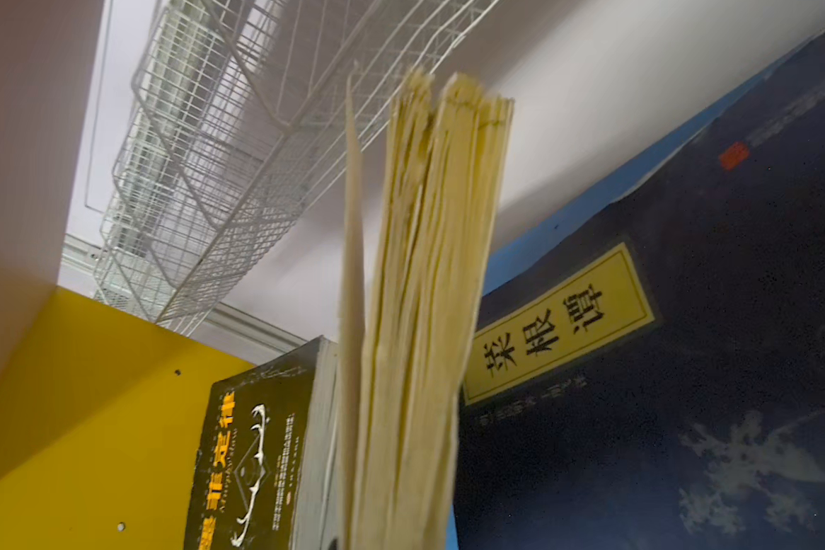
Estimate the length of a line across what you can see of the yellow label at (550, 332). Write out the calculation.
Actual span ≈ 2.7 cm
Edge pixels: (535, 300), (565, 363)
Span in the image = sqrt((565 - 535)^2 + (363 - 300)^2) = 70 px
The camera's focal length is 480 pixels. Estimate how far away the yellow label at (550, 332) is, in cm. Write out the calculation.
Distance from the camera = focal length * actual span / span in the image = 480 * 2.7 / 70 = 18.5 cm
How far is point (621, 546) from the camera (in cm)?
14.8
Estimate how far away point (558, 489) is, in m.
0.17
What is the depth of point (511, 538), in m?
0.18
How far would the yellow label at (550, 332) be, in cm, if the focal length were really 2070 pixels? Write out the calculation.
Distance from the camera = focal length * actual span / span in the image = 2070 * 2.7 / 70 = 79.8 cm
